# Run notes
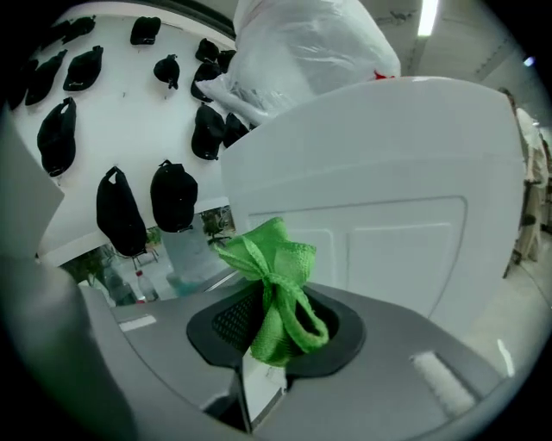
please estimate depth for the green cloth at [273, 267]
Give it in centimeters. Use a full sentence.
The camera's distance to the green cloth at [273, 267] comes out to 8.9 centimetres.
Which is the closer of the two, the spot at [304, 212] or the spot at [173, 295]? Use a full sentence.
Looking at the spot at [304, 212] and the spot at [173, 295], the camera sits closer to the spot at [304, 212].
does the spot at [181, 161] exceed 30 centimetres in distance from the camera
Yep
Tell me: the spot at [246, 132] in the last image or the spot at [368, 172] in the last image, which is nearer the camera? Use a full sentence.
Of the spot at [246, 132] in the last image and the spot at [368, 172] in the last image, the camera is closer to the spot at [368, 172] in the last image.
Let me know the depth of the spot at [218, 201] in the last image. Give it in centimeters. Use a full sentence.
Seen from the camera, the spot at [218, 201] in the last image lies at a depth of 57.3 centimetres.
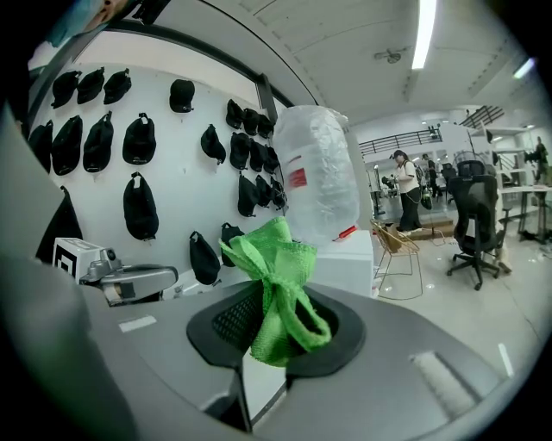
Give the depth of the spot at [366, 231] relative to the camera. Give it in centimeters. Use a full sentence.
Looking through the camera, the spot at [366, 231] is about 50.9 centimetres away.
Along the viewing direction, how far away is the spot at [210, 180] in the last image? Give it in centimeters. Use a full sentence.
The camera is separated from the spot at [210, 180] in the last image by 66.8 centimetres.
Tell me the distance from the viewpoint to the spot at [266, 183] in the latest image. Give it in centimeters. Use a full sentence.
The image puts the spot at [266, 183] in the latest image at a depth of 97.7 centimetres.
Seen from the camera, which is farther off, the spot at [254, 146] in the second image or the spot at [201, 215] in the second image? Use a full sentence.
Comparing the spot at [254, 146] in the second image with the spot at [201, 215] in the second image, the object at greater depth is the spot at [254, 146] in the second image.
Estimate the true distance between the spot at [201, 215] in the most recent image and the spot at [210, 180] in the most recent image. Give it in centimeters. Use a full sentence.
Going straight from the spot at [201, 215] in the most recent image to the spot at [210, 180] in the most recent image covers 20.7 centimetres.
